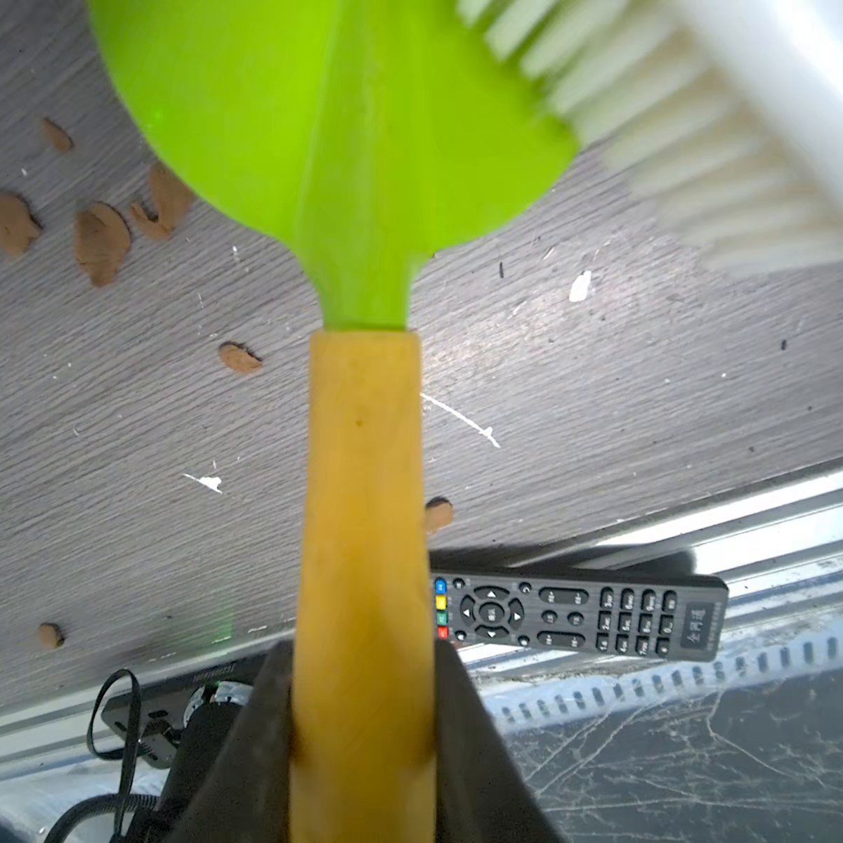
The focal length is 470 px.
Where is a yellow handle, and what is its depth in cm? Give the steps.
Pixel: (363, 686)
Edge pixels: (301, 586), (430, 586)
Size in pixels = 430 - 301 = 129 px
True size ≈ 1.8 cm
Distance from the camera = focal length × true size / size in pixels = 470 × 1.8 / 129 = 6.6 cm
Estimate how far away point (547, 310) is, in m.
0.185
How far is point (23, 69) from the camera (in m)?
0.163
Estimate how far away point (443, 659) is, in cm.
8.5
